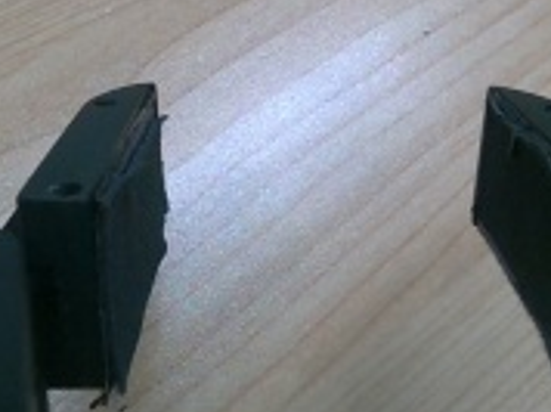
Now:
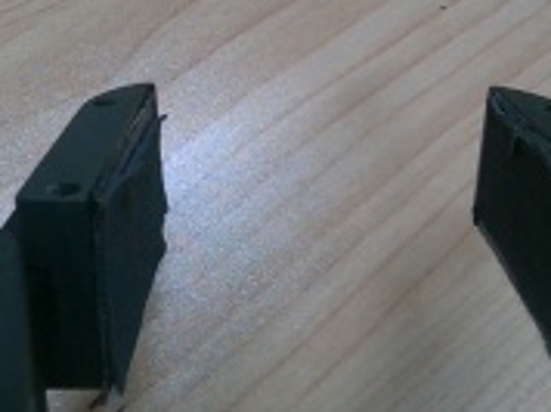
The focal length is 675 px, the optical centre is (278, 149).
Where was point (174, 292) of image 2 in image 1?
[170, 303]
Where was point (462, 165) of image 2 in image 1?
[444, 183]
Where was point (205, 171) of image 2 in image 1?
[200, 191]
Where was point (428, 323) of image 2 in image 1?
[410, 333]
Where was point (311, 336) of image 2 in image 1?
[298, 344]
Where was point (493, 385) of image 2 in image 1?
[471, 391]
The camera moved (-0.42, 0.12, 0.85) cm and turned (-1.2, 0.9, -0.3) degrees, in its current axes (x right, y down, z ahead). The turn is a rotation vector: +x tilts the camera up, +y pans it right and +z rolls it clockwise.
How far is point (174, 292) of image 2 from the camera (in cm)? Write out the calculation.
Match in image 1: (170, 303)
Lens distortion: small
Corrected for the turn = (170, 303) rotated by (1.2, -0.9, 0.3) degrees = (159, 288)
Shift in x = 159 - 174 = -15 px
Pixels from centre = 159 - 278 = -119 px
Depth = (focal length · move right - pixels from centre · move ahead) / shift = (675 · (-0.42) - (-119) · 0.85) / (-15) = (-283.5 - (-101.15)) / (-15) = -182.35 / (-15) = 12.2 cm
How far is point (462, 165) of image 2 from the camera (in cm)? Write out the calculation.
Match in image 1: (444, 183)
Lens distortion: small
Corrected for the turn = (444, 183) rotated by (1.2, -0.9, 0.3) degrees = (433, 170)
Shift in x = 433 - 462 = -29 px
Pixels from centre = 433 - 278 = 155 px
Depth = (focal length · move right - pixels from centre · move ahead) / shift = (675 · (-0.42) - 155 · 0.85) / (-29) = (-283.5 - 131.75) / (-29) = -415.25 / (-29) = 14.3 cm
